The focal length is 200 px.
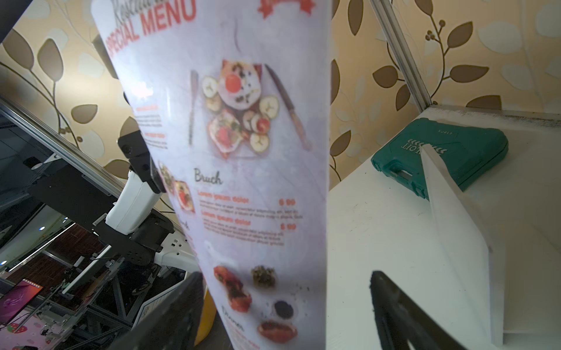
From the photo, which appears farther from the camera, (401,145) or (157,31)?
(401,145)

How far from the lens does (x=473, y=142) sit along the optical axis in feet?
1.386

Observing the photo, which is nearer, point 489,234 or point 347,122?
point 489,234

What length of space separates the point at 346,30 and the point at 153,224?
2.474 feet

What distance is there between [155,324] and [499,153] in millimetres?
601

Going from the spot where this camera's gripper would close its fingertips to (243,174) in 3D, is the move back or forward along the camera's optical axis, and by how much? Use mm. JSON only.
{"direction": "back", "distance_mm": 21}

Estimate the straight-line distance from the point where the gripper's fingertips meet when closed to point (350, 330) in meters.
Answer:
0.408

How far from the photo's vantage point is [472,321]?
0.961 feet

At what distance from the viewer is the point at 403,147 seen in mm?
558

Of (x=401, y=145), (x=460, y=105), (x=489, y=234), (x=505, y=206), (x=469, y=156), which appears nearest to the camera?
(x=489, y=234)

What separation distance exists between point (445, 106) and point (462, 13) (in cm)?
26.8

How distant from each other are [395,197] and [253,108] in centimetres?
57.1

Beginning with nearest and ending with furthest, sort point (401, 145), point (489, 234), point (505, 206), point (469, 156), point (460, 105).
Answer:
point (489, 234), point (505, 206), point (469, 156), point (401, 145), point (460, 105)

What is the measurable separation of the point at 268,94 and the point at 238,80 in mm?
10

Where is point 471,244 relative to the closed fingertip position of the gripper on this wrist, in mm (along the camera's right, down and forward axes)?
(205, 25, 122)

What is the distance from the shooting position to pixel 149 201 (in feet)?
1.284

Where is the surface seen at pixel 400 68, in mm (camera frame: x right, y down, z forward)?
(405, -338, 691)

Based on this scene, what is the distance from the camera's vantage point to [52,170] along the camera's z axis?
2.179 feet

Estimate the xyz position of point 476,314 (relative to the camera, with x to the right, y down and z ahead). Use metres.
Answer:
(0.287, 0.202, 0.295)

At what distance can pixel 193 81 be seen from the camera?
66 mm

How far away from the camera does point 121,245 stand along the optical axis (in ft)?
1.362

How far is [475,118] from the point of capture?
0.529 metres

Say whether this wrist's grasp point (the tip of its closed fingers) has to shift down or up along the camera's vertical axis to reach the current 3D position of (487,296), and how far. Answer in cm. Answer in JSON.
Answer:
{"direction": "down", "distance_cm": 7.8}

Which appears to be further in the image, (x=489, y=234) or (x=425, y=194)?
(x=425, y=194)

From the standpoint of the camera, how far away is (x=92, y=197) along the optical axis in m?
0.726

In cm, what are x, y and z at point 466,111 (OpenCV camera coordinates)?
(53.6, -16.6, 58.0)

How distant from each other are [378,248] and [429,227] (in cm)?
11.5
